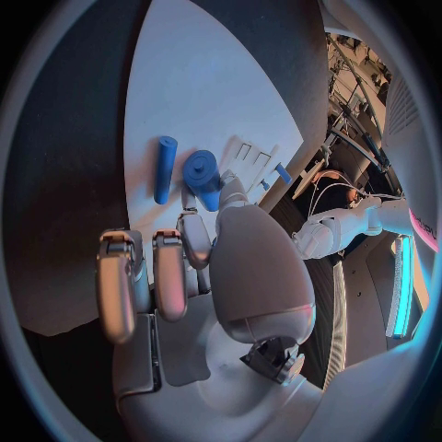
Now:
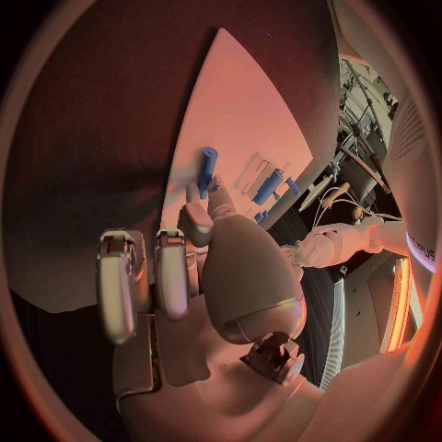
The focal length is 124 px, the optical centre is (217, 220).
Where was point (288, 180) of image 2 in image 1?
[278, 167]
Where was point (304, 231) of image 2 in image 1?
[300, 218]
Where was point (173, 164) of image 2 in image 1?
[125, 163]
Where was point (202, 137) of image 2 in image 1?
[155, 123]
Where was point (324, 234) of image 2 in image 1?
[321, 222]
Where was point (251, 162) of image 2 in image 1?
[230, 148]
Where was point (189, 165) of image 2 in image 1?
[145, 161]
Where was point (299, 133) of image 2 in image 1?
[286, 111]
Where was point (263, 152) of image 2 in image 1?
[243, 134]
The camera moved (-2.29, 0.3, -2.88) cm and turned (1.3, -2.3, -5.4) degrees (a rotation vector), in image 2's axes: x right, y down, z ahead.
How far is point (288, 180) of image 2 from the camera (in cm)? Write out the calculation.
Same point in image 1: (278, 167)
Lens distortion: too large to triangulate
Depth: about 27.4 cm
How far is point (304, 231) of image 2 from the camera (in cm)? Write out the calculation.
Same point in image 1: (300, 218)
Lens distortion: too large to triangulate
Depth: about 208.8 cm
